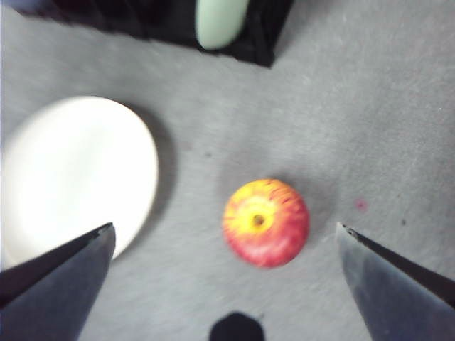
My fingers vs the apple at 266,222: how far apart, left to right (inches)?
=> 1.0 to the right
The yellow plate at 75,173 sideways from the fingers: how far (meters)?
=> 0.184 to the left
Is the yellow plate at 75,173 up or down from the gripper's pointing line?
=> down
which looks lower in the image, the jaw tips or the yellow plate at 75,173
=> The jaw tips
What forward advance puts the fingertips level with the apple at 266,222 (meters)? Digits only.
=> 0.105
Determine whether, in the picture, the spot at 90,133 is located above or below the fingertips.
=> Above
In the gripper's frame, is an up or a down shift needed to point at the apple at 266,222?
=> down
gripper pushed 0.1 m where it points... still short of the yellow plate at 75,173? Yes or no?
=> Yes
